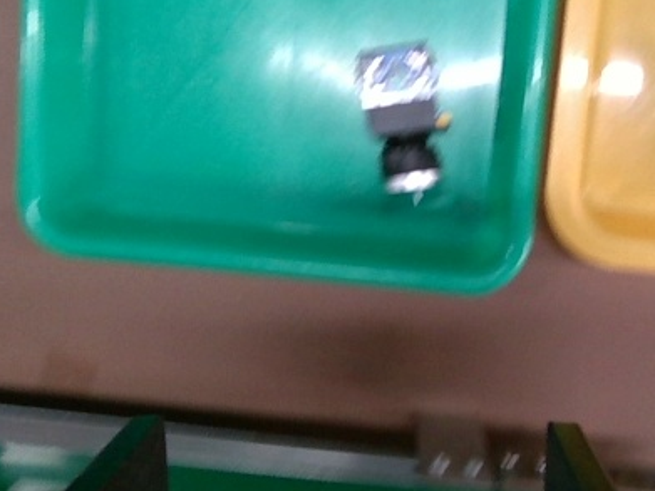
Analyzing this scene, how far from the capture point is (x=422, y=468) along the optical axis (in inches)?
11.41

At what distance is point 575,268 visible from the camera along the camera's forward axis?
322 millimetres

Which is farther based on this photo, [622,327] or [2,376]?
[2,376]

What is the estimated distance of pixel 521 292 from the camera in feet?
1.077

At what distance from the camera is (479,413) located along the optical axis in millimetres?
343

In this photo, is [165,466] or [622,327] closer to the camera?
[165,466]

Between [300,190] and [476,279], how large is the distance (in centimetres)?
10.0

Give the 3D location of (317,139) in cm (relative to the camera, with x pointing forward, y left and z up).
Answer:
(33.0, 0.4, 5.4)

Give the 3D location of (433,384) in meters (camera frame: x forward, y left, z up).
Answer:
(0.344, -0.056, -0.073)

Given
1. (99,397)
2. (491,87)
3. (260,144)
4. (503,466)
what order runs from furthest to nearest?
1. (99,397)
2. (260,144)
3. (491,87)
4. (503,466)

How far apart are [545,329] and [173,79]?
0.230 metres

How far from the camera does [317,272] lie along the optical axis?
1.046ft

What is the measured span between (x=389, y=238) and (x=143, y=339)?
14.3 cm

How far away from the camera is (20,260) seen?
36.7 cm

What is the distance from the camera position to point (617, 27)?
298mm

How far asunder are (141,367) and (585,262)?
24.2 centimetres

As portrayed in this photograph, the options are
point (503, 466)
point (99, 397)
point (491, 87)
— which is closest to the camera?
point (503, 466)

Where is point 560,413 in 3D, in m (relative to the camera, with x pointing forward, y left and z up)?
(0.336, -0.123, -0.089)

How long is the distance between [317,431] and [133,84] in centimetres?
20.6

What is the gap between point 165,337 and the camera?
0.362 metres

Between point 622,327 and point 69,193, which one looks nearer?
point 622,327

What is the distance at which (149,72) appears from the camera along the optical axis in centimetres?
33.7

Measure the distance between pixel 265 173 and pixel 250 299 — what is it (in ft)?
0.220
